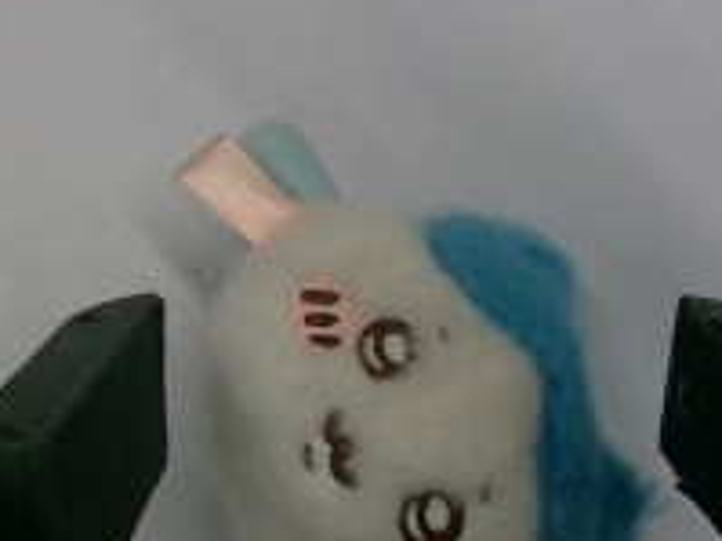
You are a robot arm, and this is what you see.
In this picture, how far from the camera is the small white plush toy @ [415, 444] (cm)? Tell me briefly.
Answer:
The camera is separated from the small white plush toy @ [415, 444] by 9 centimetres.
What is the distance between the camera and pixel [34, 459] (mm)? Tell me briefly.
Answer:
Along the camera's viewing axis, pixel [34, 459] is 63 millimetres out.
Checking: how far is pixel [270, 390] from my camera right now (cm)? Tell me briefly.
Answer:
Seen from the camera, pixel [270, 390] lies at a depth of 10 centimetres.
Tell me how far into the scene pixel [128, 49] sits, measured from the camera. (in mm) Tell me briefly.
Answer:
The estimated depth of pixel [128, 49] from the camera is 138 millimetres.
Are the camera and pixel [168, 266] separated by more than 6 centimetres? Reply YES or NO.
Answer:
YES.
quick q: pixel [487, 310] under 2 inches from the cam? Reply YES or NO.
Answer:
NO.
